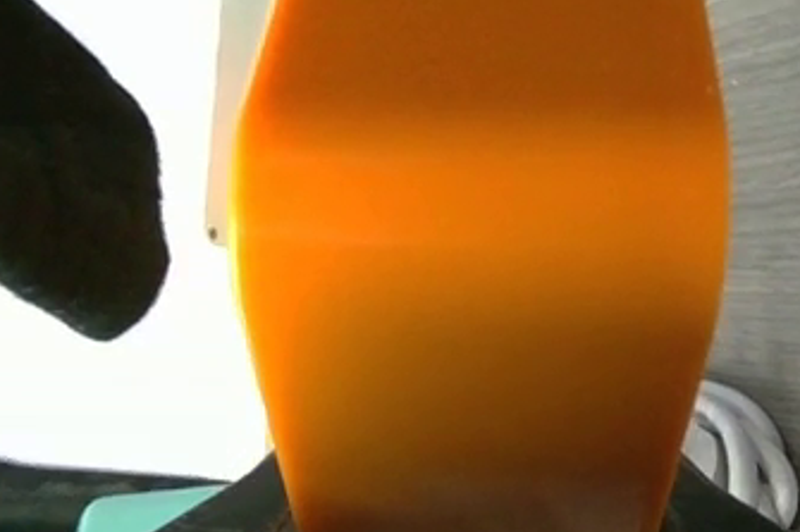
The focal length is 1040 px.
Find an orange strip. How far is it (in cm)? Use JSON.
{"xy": [481, 192], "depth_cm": 6.4}
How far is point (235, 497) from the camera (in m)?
0.102
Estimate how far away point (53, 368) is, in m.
0.814
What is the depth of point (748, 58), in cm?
27.7
